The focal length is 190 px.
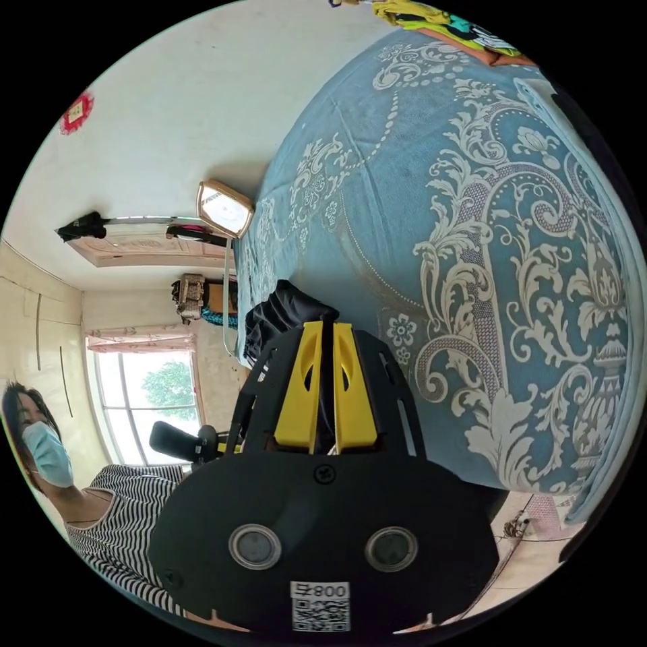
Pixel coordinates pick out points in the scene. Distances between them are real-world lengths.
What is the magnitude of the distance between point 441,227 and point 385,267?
118 mm

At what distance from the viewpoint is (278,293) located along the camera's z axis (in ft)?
2.041

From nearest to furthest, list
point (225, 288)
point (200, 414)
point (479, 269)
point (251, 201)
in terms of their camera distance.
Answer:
point (479, 269) < point (251, 201) < point (225, 288) < point (200, 414)

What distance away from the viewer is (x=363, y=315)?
1.194 feet

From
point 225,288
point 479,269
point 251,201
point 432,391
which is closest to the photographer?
point 479,269

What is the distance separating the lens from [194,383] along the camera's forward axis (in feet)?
12.152

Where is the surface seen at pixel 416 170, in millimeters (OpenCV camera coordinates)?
(157, -276, 240)

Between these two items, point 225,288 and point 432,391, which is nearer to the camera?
point 432,391

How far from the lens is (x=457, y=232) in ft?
0.677

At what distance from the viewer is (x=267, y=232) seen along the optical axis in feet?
2.977

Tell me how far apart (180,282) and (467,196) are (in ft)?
12.448

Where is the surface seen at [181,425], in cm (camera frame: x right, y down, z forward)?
(-365.1, 241.5, 355.0)

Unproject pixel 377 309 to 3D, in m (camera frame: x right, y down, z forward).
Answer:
(0.090, -0.036, 0.336)

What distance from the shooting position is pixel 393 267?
0.995 feet

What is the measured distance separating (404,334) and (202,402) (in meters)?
4.956

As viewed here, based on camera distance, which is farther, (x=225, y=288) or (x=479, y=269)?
(x=225, y=288)

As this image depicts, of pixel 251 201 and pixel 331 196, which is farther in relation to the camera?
pixel 251 201

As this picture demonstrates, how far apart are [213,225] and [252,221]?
504 mm

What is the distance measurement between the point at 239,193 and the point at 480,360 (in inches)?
67.08

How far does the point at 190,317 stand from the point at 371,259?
388.7 centimetres

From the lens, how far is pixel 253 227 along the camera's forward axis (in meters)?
1.197

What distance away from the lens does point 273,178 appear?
853 millimetres

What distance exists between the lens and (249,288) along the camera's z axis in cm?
122.8
